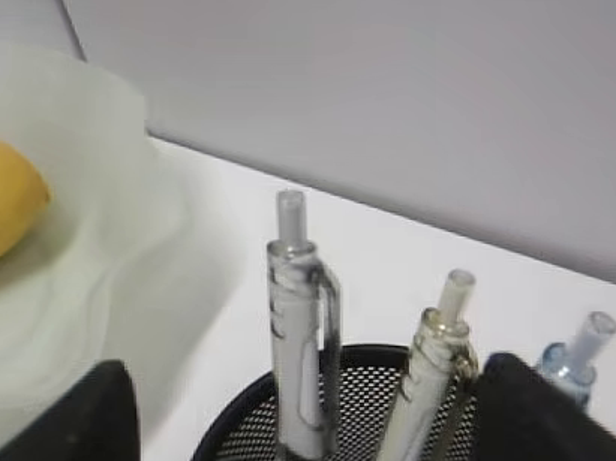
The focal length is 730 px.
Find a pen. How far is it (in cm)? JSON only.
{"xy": [303, 283], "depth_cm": 14.0}
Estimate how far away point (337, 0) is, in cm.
24.3
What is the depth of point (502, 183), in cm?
27.9
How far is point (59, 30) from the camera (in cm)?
32.2
